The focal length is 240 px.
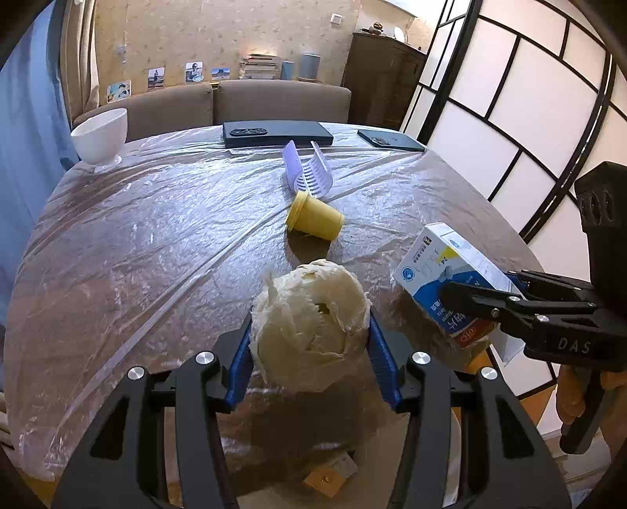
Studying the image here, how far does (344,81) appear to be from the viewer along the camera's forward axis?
155.5cm

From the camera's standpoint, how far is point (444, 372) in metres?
0.066

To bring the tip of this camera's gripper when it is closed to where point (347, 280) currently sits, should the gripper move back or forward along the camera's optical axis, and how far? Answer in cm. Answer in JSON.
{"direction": "back", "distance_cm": 3.1}

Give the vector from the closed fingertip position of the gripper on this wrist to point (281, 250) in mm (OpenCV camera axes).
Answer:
(-23, -39, 56)

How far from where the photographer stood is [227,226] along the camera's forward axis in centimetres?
19.3

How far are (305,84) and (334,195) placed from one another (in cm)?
148.0

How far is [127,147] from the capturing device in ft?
0.859

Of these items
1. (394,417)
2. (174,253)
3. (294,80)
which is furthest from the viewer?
(294,80)

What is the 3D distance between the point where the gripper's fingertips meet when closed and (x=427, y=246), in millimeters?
86

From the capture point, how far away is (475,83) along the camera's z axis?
0.683 metres

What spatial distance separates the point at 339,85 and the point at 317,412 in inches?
83.56

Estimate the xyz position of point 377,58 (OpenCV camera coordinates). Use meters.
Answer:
(0.469, -1.395, 1.232)

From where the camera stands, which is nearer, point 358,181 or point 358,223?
point 358,223

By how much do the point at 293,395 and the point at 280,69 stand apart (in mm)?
1836

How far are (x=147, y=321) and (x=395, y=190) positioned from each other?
292 millimetres

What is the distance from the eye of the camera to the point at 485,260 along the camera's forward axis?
137 mm

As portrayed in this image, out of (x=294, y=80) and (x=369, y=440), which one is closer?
(x=369, y=440)

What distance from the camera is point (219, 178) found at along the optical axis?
0.235 metres

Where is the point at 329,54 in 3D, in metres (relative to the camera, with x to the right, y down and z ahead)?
(0.138, -1.557, 1.381)

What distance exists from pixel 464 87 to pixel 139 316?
4.285ft

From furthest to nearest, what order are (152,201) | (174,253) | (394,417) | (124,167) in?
(124,167)
(152,201)
(174,253)
(394,417)

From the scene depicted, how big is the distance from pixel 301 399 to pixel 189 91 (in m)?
1.529

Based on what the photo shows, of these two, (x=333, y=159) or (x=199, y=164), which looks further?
(x=333, y=159)

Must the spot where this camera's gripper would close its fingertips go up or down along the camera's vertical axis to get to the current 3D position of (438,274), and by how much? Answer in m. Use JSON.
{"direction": "up", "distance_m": 0.023}

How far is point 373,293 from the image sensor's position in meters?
0.176

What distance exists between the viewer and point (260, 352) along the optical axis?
0.277ft

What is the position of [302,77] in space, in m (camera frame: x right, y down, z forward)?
(-0.066, -1.323, 1.440)
